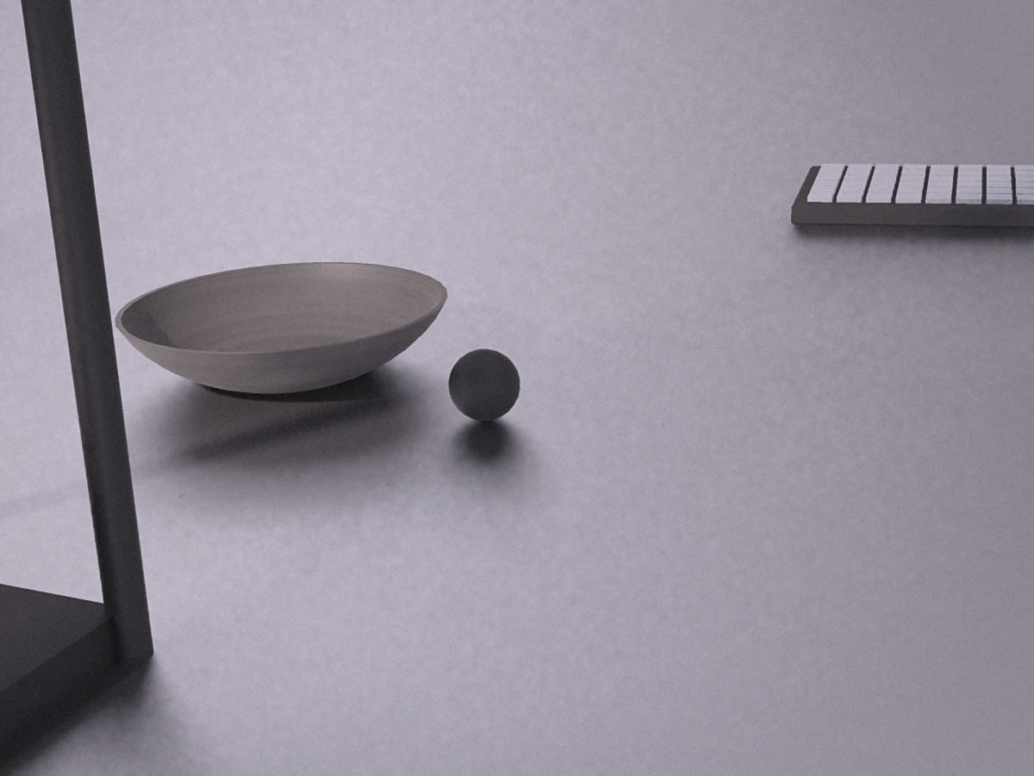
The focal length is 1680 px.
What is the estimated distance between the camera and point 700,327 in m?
0.899

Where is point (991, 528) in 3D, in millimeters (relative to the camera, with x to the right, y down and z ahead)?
(179, 53, 634)

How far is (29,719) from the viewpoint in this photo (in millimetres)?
524

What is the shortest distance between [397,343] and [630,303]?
189 mm

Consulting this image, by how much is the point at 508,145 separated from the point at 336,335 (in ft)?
1.853

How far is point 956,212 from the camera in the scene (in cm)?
107.7

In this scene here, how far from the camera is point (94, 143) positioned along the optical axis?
1.530m

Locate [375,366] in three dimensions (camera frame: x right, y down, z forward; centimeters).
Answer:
(-6.9, -1.1, 81.8)

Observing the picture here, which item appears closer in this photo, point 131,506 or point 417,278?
point 131,506

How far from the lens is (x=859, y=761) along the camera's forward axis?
1.588 ft

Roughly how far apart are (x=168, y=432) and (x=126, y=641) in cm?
23.1

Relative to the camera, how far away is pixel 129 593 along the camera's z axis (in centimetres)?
55.4

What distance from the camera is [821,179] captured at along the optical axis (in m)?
1.159

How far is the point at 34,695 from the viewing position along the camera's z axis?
20.64 inches

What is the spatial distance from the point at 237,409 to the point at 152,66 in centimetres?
131.8

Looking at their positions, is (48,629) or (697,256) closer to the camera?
(48,629)

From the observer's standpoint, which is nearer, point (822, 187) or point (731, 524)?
point (731, 524)
